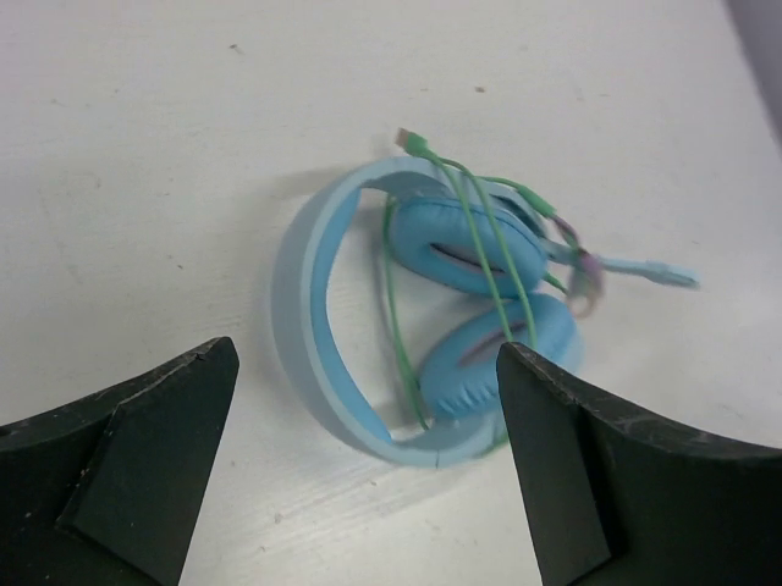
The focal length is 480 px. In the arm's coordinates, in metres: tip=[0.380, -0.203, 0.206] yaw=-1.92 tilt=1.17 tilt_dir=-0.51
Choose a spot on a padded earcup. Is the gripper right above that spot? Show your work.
Padded earcup: at (460, 369)
Going straight down, the gripper lands at: (303, 376)
Offset right in the image ≈ 0.106 m
Offset up in the image ≈ 0.012 m
Image right, in the arm's axes = (cos(yaw), sin(yaw)) = (cos(-1.92), sin(-1.92)) = (-0.342, -0.940)
Image up, in the arm's axes = (-sin(yaw), cos(yaw)) = (0.940, -0.342)
Move = offset right · image right + offset up · image up = 0.106 · (-0.342, -0.940) + 0.012 · (0.940, -0.342) = (-0.025, -0.104) m
Goal = tip + move = (0.380, -0.203) + (-0.025, -0.104) = (0.355, -0.307) m
Length of the move = √((-0.025)² + (-0.104)²) = 0.107 m
Lined up (within 0.02 m)? 0.107 ≥ 0.02, so no
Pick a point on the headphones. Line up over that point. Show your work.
Headphones: at (455, 222)
Going straight down, the gripper lands at: (303, 376)
Offset right in the image ≈ 0.091 m
Offset up in the image ≈ 0.098 m
Image right, in the arm's axes = (cos(yaw), sin(yaw)) = (cos(-1.92), sin(-1.92)) = (-0.342, -0.940)
Image up, in the arm's axes = (-sin(yaw), cos(yaw)) = (0.940, -0.342)
Move = offset right · image right + offset up · image up = 0.091 · (-0.342, -0.940) + 0.098 · (0.940, -0.342) = (0.061, -0.119) m
Goal = tip + move = (0.380, -0.203) + (0.061, -0.119) = (0.441, -0.322) m
Length of the move = √(0.061² + (-0.119)²) = 0.134 m
Lined up already (within 0.02 m)? 0.134 ≥ 0.02, so no
